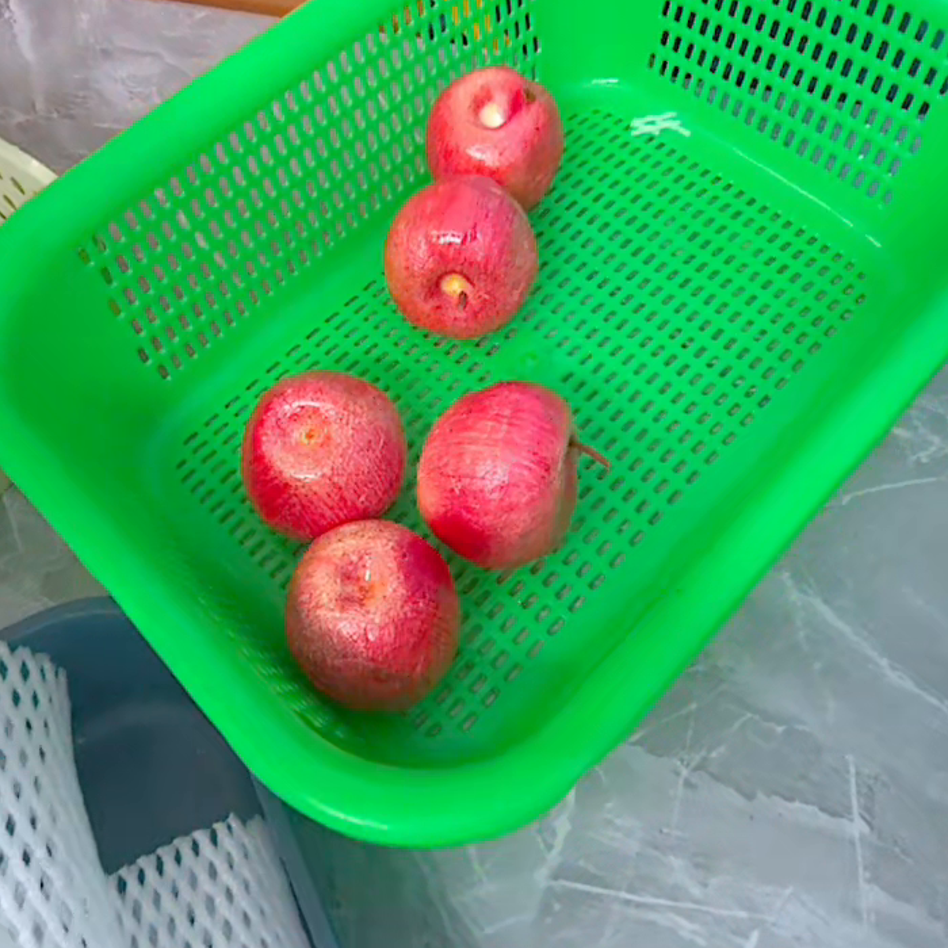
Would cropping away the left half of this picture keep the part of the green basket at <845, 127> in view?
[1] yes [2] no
1
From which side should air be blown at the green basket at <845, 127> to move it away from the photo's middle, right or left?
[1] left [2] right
1
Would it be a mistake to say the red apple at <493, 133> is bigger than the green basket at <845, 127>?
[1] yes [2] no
1
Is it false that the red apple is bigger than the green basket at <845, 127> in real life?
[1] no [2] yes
2
